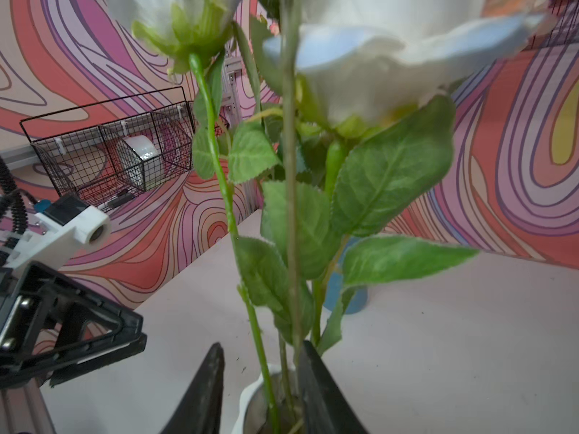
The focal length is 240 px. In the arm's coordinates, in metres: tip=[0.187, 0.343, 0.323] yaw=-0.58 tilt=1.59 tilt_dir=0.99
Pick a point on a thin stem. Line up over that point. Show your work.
Thin stem: pixel (274, 418)
Where the gripper would land: below the image
Offset right in the image ≈ -0.005 m
Offset up in the image ≈ 0.023 m
Image right, in the arm's axes = (cos(yaw), sin(yaw)) = (cos(-0.58), sin(-0.58)) = (0.836, -0.548)
Image up, in the arm's axes = (-sin(yaw), cos(yaw)) = (0.548, 0.836)
Move = offset right × image right + offset up × image up = -0.005 × (0.836, -0.548) + 0.023 × (0.548, 0.836) = (0.008, 0.022) m
Goal = tip + move = (0.187, 0.343) + (0.008, 0.022) = (0.195, 0.365) m
Length of the move = √(0.008² + 0.022²) = 0.023 m
Lined up to begin with (within 0.02 m)? 0.023 ≥ 0.02, so no
